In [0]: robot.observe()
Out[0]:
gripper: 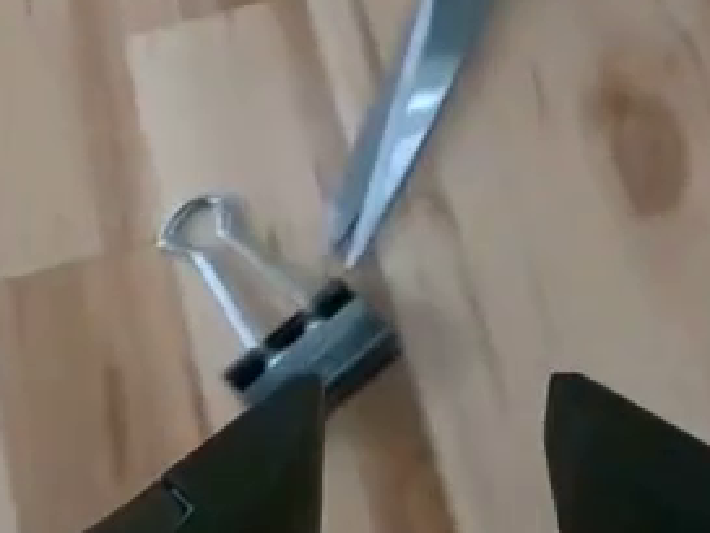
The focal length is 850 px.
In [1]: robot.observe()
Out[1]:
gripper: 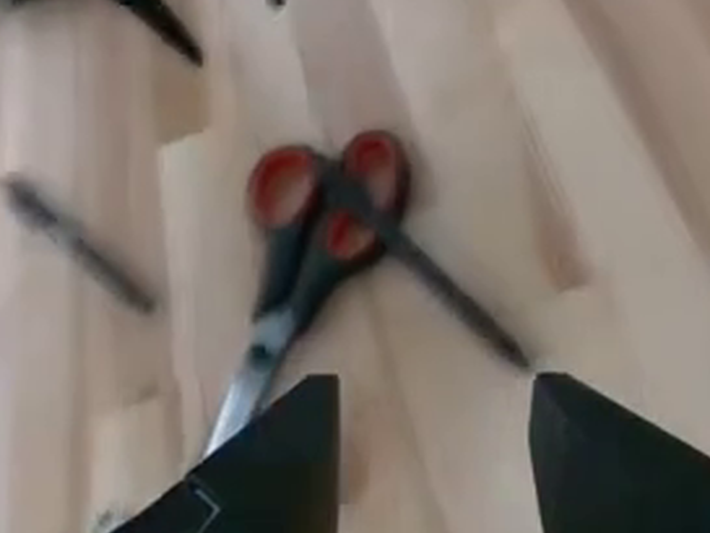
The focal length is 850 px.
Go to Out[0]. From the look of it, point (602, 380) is 18 centimetres from the camera.
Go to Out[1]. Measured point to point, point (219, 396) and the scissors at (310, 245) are 8 centimetres apart.
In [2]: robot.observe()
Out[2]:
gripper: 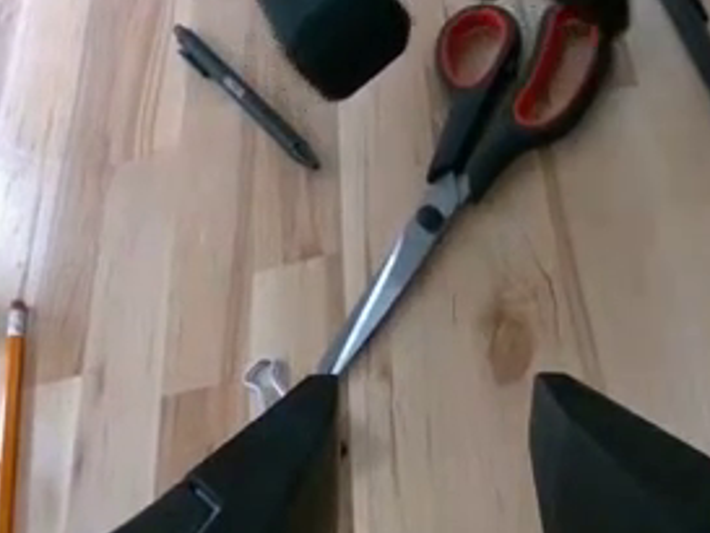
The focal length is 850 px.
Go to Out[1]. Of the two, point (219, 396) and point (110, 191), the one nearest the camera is point (219, 396).
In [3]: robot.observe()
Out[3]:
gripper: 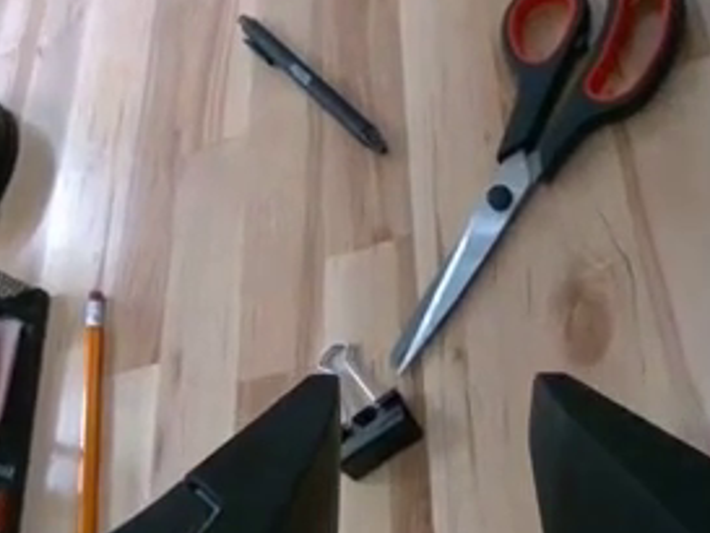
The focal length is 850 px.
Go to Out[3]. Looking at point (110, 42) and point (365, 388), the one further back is point (110, 42).
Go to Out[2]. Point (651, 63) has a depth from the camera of 34 centimetres.
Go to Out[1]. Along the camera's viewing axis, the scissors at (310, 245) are 38 centimetres out.
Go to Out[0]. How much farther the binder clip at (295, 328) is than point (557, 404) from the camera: 8 centimetres.
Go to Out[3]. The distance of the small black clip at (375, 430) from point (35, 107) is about 35 centimetres.
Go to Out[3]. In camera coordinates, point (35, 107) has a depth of 54 centimetres.
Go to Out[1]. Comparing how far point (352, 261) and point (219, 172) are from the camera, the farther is point (219, 172).
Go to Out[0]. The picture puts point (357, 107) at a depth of 20 centimetres.
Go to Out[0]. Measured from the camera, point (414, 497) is 18 centimetres away.
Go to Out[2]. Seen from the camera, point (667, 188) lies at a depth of 32 centimetres.
